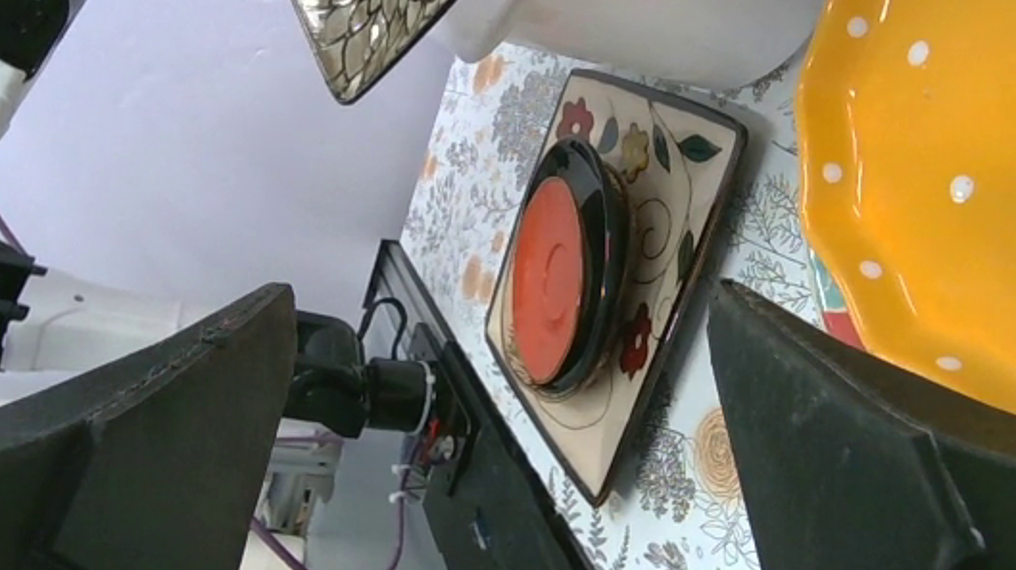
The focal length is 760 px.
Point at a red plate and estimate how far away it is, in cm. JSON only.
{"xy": [550, 269], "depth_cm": 45.0}
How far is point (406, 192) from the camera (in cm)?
94.7
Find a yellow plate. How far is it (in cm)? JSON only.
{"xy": [963, 85], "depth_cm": 23.4}
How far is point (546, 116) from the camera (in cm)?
59.6
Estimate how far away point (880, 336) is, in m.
0.23
